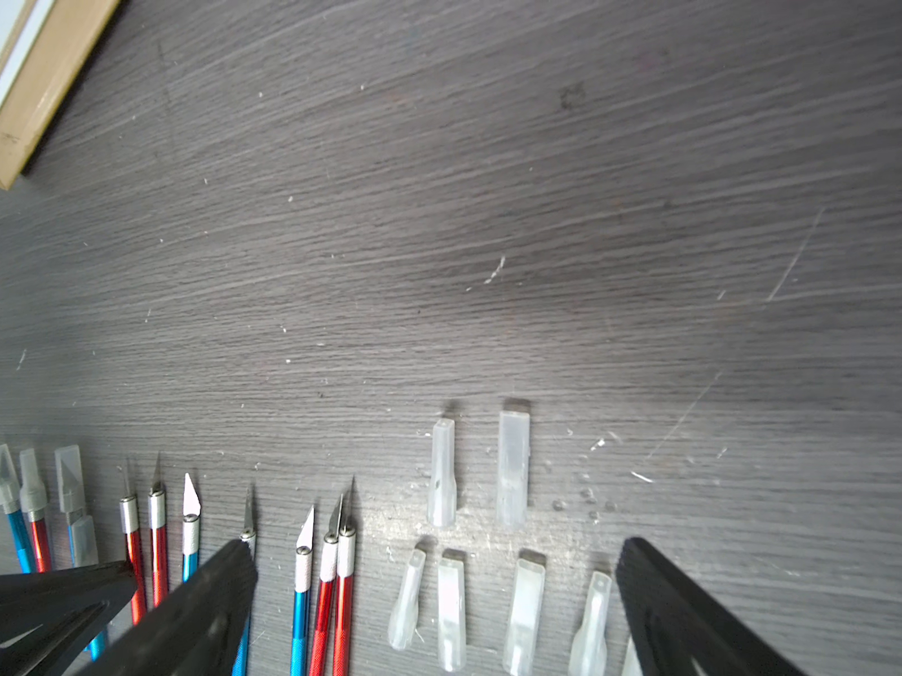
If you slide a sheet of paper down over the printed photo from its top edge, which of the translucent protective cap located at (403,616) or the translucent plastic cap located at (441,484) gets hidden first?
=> the translucent plastic cap
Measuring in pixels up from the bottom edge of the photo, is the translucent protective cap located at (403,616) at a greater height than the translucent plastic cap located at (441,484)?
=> no
